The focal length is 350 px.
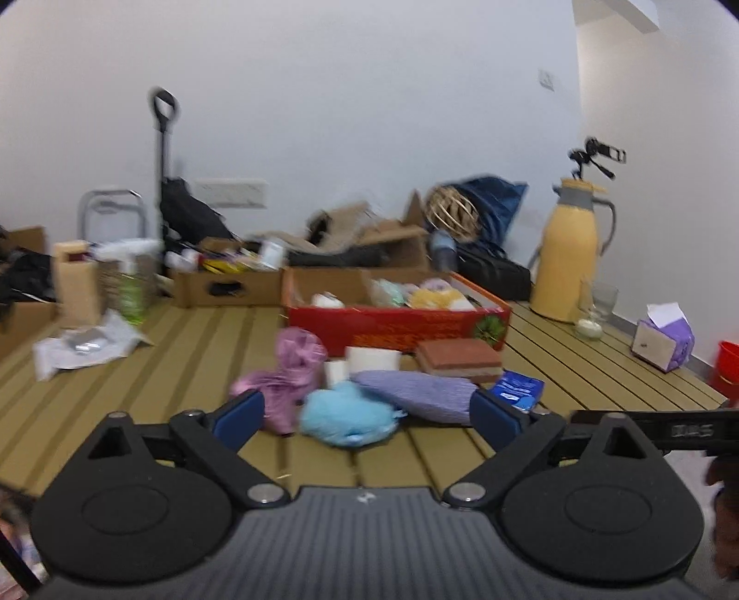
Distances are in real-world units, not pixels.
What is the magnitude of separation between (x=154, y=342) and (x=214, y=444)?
18.06 inches

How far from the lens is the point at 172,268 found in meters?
0.504

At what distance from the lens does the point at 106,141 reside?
886 mm

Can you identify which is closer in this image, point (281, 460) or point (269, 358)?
point (281, 460)

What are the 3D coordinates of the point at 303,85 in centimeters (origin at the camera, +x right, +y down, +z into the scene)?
(-22.5, -77.8, 101.1)

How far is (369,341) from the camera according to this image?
1.482 ft

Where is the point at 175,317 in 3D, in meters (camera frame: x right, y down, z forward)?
(-0.335, 0.016, 0.534)

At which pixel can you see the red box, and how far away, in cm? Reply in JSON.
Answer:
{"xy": [397, 323], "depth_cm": 44.9}

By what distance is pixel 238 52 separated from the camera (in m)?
0.909

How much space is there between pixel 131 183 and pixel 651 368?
5.105ft

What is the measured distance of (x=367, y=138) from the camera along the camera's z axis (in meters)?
1.122

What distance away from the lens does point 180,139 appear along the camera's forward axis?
0.974 metres

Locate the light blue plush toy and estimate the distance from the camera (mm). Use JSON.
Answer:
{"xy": [344, 416], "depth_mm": 286}

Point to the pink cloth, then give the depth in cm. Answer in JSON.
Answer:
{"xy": [287, 369], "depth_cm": 34.1}

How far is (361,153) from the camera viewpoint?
113.8 cm

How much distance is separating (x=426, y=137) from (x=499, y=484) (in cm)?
130.4

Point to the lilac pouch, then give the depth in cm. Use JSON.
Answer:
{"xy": [416, 393], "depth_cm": 30.9}

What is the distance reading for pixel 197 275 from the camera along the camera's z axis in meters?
0.570

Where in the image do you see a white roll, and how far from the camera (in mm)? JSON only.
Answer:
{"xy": [372, 358], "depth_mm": 372}

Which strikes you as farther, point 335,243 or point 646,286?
point 646,286

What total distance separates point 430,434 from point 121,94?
1.428 m

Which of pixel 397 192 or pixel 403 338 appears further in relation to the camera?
pixel 397 192

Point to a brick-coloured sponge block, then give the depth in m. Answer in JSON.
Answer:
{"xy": [460, 358], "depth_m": 0.408}
